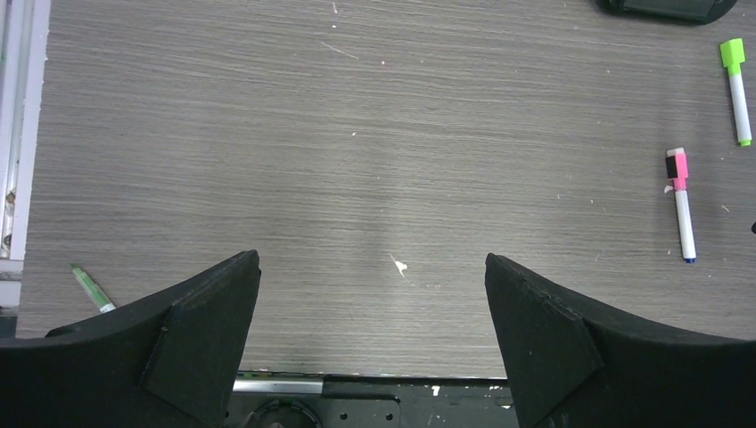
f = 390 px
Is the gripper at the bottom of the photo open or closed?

The gripper is open.

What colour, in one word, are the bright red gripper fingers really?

Black

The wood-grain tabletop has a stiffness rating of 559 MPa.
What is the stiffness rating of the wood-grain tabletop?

The tabletop's stiffness rating is 559 MPa.

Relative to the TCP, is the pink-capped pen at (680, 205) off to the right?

Yep

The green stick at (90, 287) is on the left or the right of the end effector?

Left, no doubt.

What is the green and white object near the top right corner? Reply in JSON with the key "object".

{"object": "marker"}

